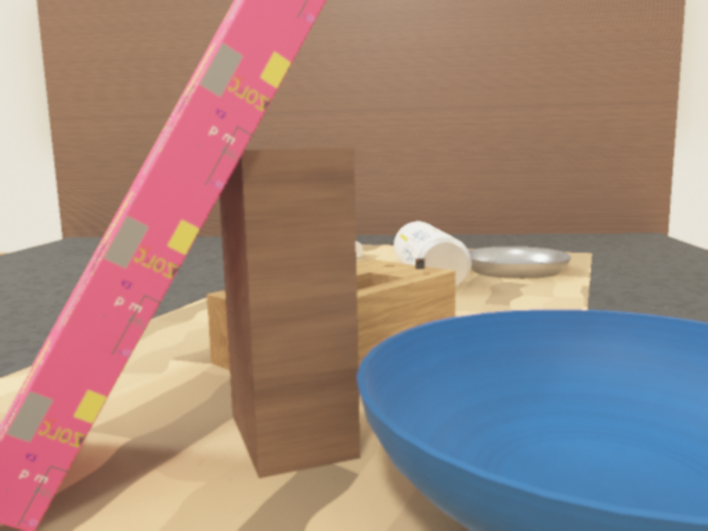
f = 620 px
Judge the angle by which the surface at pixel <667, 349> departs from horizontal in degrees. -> 62
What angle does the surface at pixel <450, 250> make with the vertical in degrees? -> 1
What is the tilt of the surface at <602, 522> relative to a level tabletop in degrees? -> 78
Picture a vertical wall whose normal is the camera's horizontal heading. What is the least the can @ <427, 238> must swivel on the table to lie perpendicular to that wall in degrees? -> 6
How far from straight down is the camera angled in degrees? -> 79
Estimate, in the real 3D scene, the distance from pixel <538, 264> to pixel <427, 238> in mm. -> 124
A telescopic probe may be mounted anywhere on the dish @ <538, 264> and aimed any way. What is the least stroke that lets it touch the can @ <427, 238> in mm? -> 19
